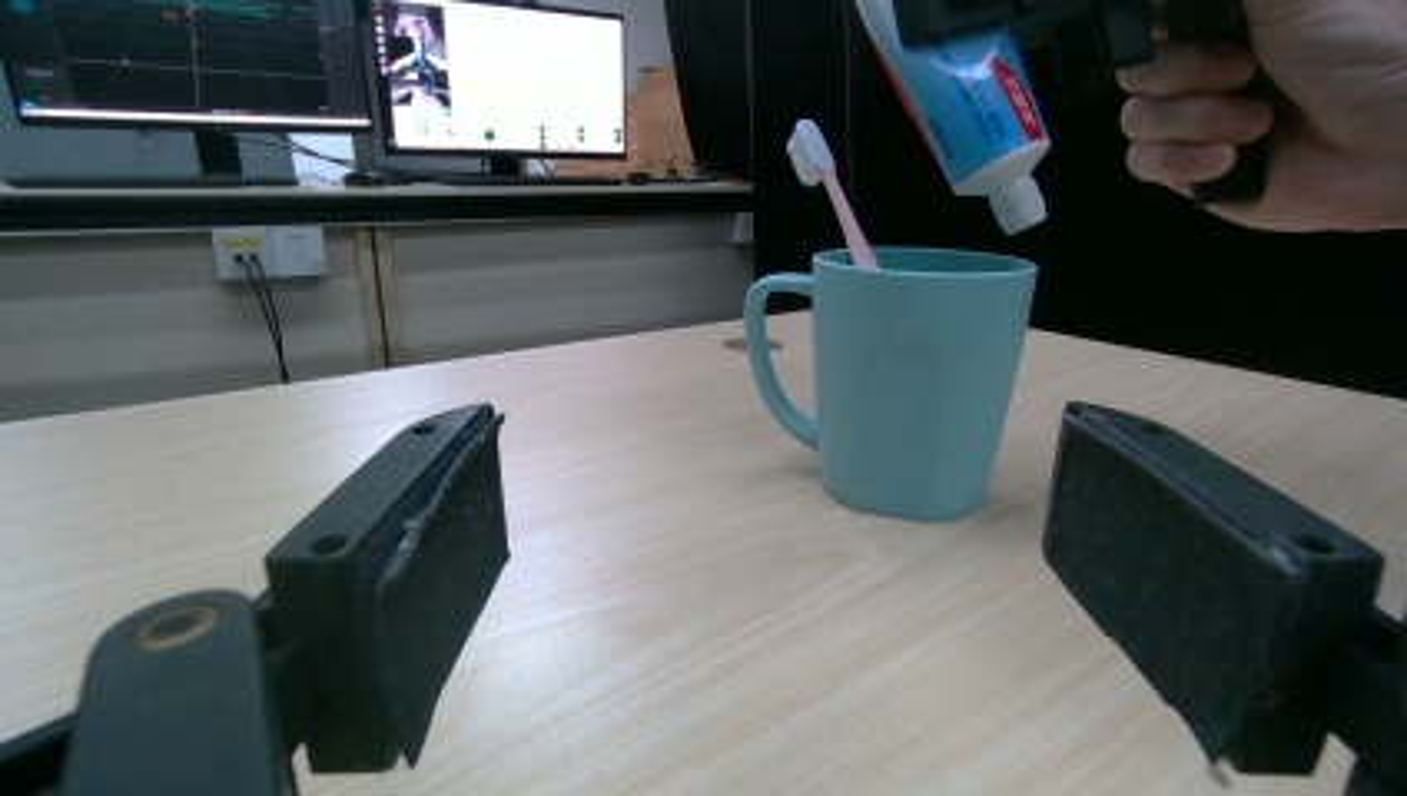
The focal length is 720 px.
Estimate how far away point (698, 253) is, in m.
1.820
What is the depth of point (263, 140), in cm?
158.9
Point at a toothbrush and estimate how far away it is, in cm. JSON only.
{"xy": [814, 160], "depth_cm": 33.1}
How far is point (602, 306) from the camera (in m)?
1.691
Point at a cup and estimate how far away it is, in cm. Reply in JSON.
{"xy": [920, 323], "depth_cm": 25.9}
